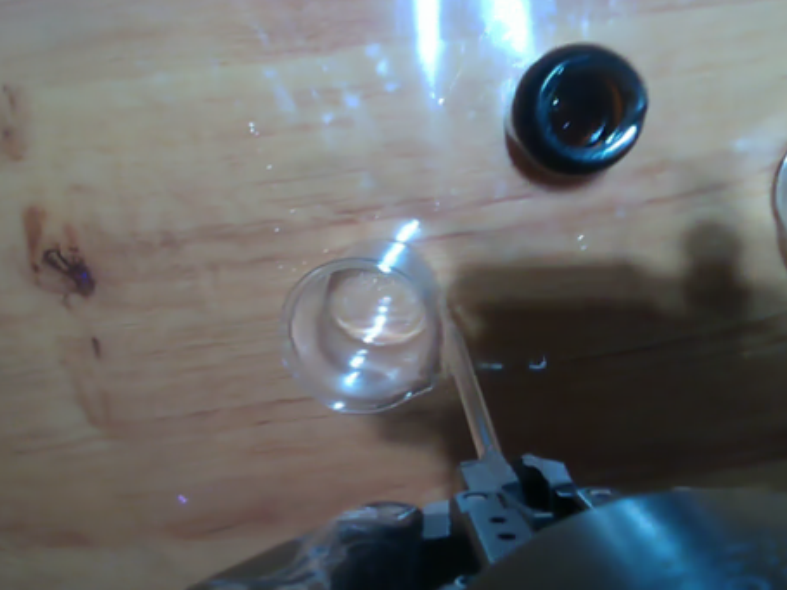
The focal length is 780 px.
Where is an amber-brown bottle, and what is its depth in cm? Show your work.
Position in the image: (580, 97)
Endpoints: (562, 174), (595, 44)
Apparent size = √((595 - 562)² + (174 - 44)²) = 134 px
Real size ≈ 5.1 cm
Distance from the camera = focal length × real size / apparent size = 780 × 5.1 / 134 = 29.7 cm
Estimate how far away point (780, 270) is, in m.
0.41
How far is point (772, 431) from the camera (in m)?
0.42
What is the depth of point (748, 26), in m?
0.38
